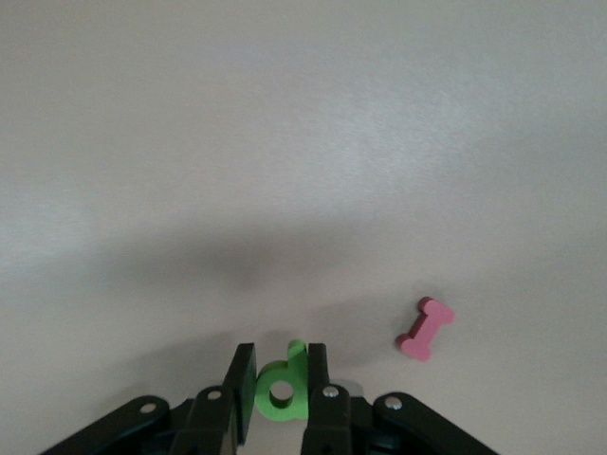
direct distance pixel <163, 123>–pixel <511, 355> (inches) = 8.5
pixel <38, 413> z distance from camera (inches) = 7.7
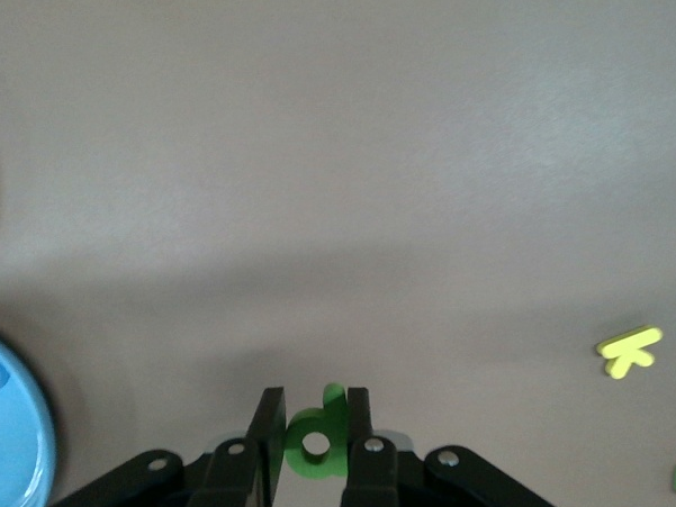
direct distance pixel <123, 57>–pixel <407, 492> (inches) = 12.0
the desk at pixel <342, 148> z distance from camera (inches) = 10.7
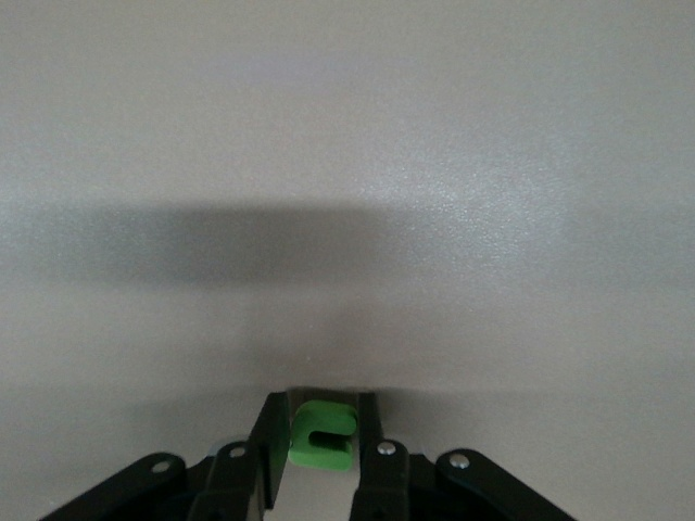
direct distance the green letter at pixel <323, 440>–pixel <53, 437> (inches) = 4.1
the green letter at pixel <323, 440> z distance from camera (inches) = 5.9
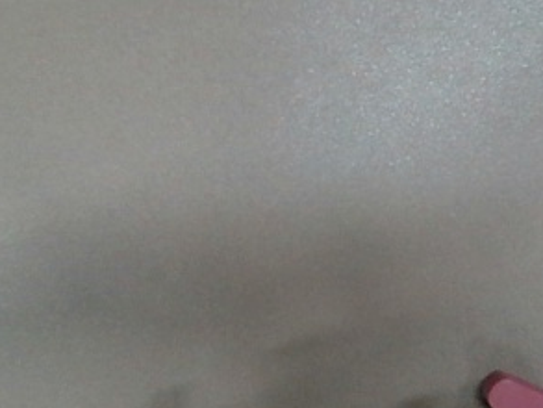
direct distance pixel <386, 381>–pixel <110, 175> (inches) = 3.4
pixel <490, 221> z distance from camera (inches) = 6.8
